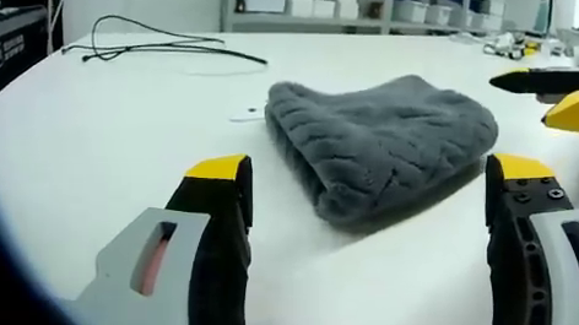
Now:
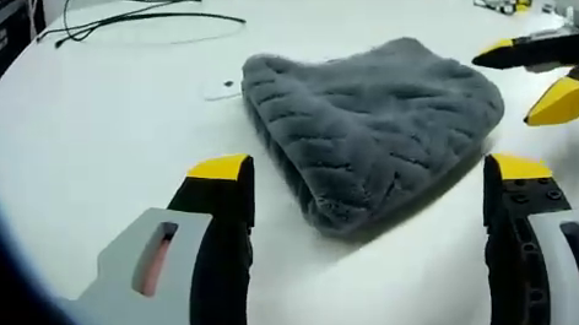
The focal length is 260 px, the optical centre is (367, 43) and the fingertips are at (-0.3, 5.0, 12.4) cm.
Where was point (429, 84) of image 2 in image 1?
[428, 106]
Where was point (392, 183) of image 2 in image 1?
[390, 178]
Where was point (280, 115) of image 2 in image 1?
[299, 123]
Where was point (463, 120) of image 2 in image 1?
[455, 134]
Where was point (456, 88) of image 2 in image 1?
[451, 110]
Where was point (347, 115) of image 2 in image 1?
[356, 125]
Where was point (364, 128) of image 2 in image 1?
[370, 133]
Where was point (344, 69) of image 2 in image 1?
[354, 97]
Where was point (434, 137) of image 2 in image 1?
[429, 145]
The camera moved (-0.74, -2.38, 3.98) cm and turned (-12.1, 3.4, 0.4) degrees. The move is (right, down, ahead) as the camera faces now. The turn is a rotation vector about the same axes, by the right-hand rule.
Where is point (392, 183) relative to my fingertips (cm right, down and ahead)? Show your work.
Match in image 1: (390, 178)
Lens distortion: noticeable, but triangulation still works here
Without the rotation = (390, 178) rotated by (12.1, -3.4, -0.4) degrees = (374, 114)
Shift in y = 114 - 183 = -69 px
Pixels from centre = 114 - 43 = 71 px
Depth = (focal length * move down - pixels from centre * move ahead) / shift = (260 * (-2.38) - 71 * 3.98) / (-69) = (-618.8 - 282.58) / (-69) = -901.38 / (-69) = 13.1 cm
Right of the camera: about 1.4 cm
Down from the camera: about 7.9 cm
Offset = (right, down, depth) - fingertips = (1.4, 7.9, 13.1) - (-0.3, 5.0, 12.4) = (1.7, 2.9, 0.7) cm
Between the fingers? no
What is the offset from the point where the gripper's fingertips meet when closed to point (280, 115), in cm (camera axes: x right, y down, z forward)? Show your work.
Match in image 1: (299, 123)
Lens distortion: small
Without the rotation = (299, 123) rotated by (12.1, -3.4, -0.4) degrees = (286, 67)
Shift in y = 67 - 115 = -48 px
Pixels from centre = 67 - 43 = 24 px
Depth = (focal length * move down - pixels from centre * move ahead) / shift = (260 * (-2.38) - 24 * 3.98) / (-48) = (-618.8 - 95.52) / (-48) = -714.32 / (-48) = 14.9 cm
Right of the camera: about -5.4 cm
Down from the camera: about 4.4 cm
Offset = (right, down, depth) - fingertips = (-5.4, 4.4, 14.9) - (-0.3, 5.0, 12.4) = (-5.1, -0.6, 2.5) cm
Between the fingers? no
